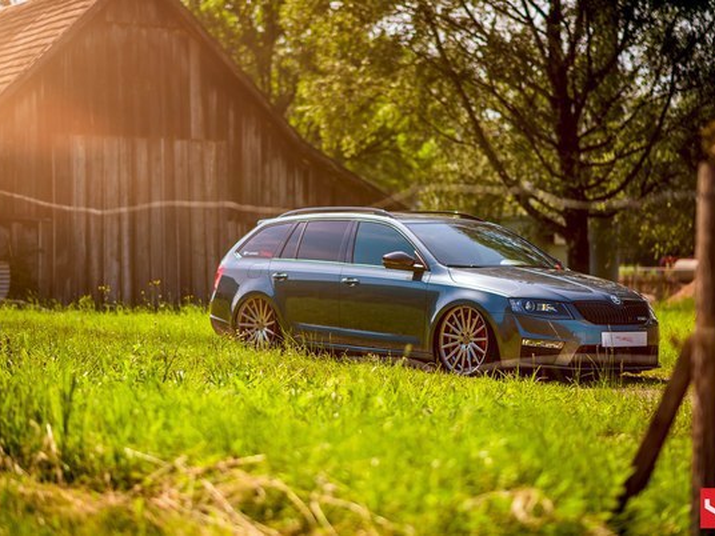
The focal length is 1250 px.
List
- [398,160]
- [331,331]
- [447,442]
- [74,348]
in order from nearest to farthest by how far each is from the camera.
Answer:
[447,442] → [74,348] → [331,331] → [398,160]

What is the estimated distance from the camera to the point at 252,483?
4.99 meters

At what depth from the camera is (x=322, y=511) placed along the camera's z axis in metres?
4.78

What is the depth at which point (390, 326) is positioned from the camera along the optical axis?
12143 mm

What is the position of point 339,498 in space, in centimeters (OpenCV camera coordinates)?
(-7, 88, 481)

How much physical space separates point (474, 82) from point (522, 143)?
186cm

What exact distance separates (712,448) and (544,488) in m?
0.66

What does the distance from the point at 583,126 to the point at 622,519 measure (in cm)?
2217

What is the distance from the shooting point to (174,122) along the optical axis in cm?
2355

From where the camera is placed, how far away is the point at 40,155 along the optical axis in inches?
863

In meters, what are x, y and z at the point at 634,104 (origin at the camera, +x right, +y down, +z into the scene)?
(5.28, -3.12, 23.98)

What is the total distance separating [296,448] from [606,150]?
2011 cm

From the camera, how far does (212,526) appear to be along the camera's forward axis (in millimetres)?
4828

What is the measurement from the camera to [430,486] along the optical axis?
15.5 ft

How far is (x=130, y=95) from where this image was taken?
23.1 meters

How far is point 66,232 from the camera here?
22228 mm

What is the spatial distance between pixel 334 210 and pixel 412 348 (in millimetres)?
2190

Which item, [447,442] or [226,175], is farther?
[226,175]

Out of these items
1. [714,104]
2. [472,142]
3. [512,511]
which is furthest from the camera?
[472,142]

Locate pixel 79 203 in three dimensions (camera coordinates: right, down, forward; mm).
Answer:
(-4971, -1156, 22385)

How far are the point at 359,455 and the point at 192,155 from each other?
19.1 m

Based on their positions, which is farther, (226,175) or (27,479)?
(226,175)

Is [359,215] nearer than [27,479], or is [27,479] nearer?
[27,479]
